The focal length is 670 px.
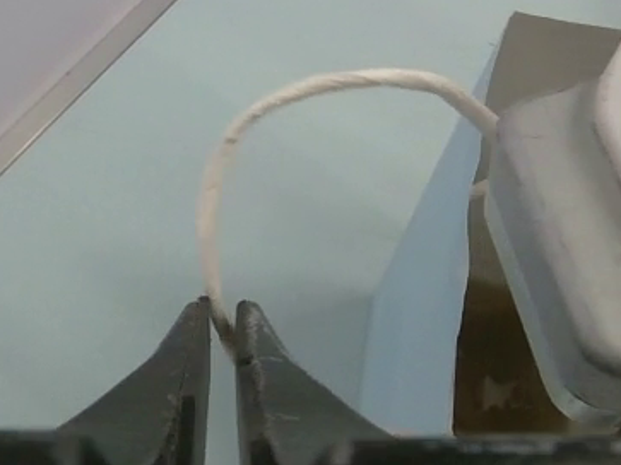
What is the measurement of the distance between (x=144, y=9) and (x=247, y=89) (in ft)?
0.397

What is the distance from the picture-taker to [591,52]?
22.8cm

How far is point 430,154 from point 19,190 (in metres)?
0.305

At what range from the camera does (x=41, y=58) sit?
1.600ft

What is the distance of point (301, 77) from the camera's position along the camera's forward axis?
53.6 centimetres

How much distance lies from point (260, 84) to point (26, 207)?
0.203 meters

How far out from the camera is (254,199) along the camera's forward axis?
48.4cm

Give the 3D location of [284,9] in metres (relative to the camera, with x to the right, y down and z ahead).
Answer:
(-0.022, -0.187, 0.565)

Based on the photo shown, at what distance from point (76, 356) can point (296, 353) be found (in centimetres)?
14.4

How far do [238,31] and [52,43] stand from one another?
0.151 m

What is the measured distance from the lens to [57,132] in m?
0.490

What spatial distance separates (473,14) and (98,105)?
1.051 feet

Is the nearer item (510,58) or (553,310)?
(553,310)

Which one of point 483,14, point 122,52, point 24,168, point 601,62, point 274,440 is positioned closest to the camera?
point 274,440

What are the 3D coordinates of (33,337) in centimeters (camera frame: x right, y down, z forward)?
(-18.2, 6.9, 42.1)

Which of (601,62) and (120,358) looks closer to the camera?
(601,62)

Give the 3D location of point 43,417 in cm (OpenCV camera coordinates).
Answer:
(-16.7, 11.7, 40.0)

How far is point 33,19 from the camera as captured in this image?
17.94 inches

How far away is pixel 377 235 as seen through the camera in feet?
1.583

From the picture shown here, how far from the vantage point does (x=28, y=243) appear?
1.471 ft

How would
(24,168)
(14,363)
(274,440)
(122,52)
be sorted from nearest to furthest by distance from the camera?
(274,440) < (14,363) < (24,168) < (122,52)

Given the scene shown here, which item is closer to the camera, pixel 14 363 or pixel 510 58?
pixel 510 58

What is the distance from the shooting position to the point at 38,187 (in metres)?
0.469
